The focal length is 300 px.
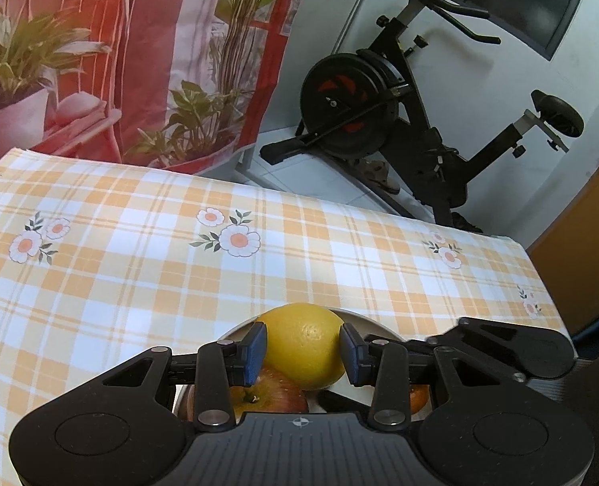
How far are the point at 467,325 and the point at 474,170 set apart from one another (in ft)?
3.185

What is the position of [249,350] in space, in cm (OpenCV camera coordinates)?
(-1.9, 4.2, 11.0)

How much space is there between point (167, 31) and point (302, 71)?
3.259 ft

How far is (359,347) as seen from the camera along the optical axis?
4.41 inches

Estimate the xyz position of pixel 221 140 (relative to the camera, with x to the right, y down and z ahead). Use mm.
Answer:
(-211, -281, 766)

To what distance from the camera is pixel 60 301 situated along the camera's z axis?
175 millimetres

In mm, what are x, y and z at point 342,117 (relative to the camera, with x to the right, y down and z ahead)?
(180, -535, 1181)

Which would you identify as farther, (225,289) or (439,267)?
(439,267)

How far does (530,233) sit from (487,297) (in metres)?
1.074

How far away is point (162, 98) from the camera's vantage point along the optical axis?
516 millimetres

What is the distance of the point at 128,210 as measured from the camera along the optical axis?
256 millimetres

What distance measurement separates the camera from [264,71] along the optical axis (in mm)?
721

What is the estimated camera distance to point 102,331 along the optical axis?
6.91 inches

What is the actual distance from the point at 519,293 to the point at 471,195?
102.3cm

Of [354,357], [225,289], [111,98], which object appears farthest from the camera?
[111,98]

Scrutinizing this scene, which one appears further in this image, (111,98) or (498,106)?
(498,106)

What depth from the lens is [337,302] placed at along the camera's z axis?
0.260 metres

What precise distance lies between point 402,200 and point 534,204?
64.0 cm

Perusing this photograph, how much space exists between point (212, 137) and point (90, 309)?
0.645 meters

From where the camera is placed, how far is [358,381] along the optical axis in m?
0.102

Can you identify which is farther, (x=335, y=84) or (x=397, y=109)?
(x=335, y=84)

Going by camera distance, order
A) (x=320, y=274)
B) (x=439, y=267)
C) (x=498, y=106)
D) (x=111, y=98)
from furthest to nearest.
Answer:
(x=498, y=106) → (x=111, y=98) → (x=439, y=267) → (x=320, y=274)

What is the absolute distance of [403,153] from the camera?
3.662 feet
